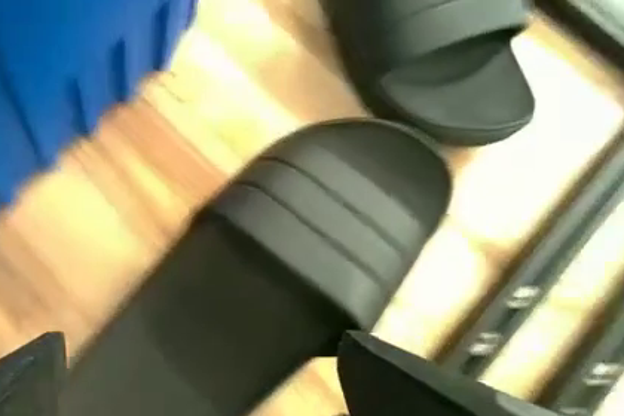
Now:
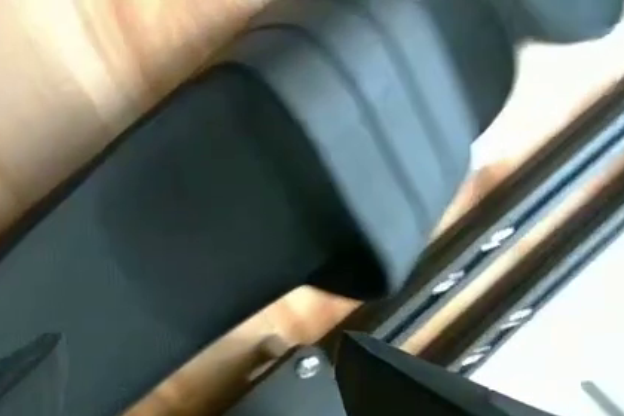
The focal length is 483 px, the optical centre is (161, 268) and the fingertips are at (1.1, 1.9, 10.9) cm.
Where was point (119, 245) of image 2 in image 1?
[163, 345]
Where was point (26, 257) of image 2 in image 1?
[101, 363]
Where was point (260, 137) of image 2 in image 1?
[239, 252]
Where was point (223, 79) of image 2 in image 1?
[212, 223]
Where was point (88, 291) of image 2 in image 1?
[145, 380]
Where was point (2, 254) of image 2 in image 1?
[86, 365]
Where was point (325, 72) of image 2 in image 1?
[267, 201]
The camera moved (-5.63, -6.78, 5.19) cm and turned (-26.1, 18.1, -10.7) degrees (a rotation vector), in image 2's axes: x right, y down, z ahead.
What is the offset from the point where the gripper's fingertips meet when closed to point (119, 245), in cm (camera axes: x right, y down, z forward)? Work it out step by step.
In image 1: (163, 345)
Lens distortion: small
Corrected for the turn = (163, 345) rotated by (26.1, -18.1, 10.7) degrees = (7, 101)
Disparity in y = 101 - 245 = -144 px
Pixels from centre = 101 - 268 = -167 px
Depth = (focal length * move down - pixels from centre * move ahead) / disparity = (483 * (-6.78) - (-167) * 5.19) / (-144) = (-3274.74 - (-866.73)) / (-144) = -2408.01 / (-144) = 16.7 cm
Right of the camera = (x - centre x) * depth / focal length = (119 - 161) * 16.7 / 483 = -1.5 cm
Down from the camera = (y - centre y) * depth / focal length = (245 - 268) * 16.7 / 483 = -0.8 cm
Offset = (right, down, depth) - fingertips = (-1.5, -0.8, 16.7) - (1.1, 1.9, 10.9) = (-2.6, -2.7, 5.8) cm
Between the fingers? no
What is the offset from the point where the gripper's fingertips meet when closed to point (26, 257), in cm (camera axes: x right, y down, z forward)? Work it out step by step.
In image 1: (101, 363)
Lens distortion: small
Corrected for the turn = (101, 363) rotated by (26.1, -18.1, 10.7) degrees = (-68, 106)
Disparity in y = 106 - 257 = -151 px
Pixels from centre = 106 - 268 = -162 px
Depth = (focal length * move down - pixels from centre * move ahead) / disparity = (483 * (-6.78) - (-162) * 5.19) / (-151) = (-3274.74 - (-840.78)) / (-151) = -2433.96 / (-151) = 16.1 cm
Right of the camera = (x - centre x) * depth / focal length = (26 - 161) * 16.1 / 483 = -4.5 cm
Down from the camera = (y - centre y) * depth / focal length = (257 - 268) * 16.1 / 483 = -0.4 cm
Offset = (right, down, depth) - fingertips = (-4.5, -0.4, 16.1) - (1.1, 1.9, 10.9) = (-5.6, -2.3, 5.2) cm
Between the fingers? no
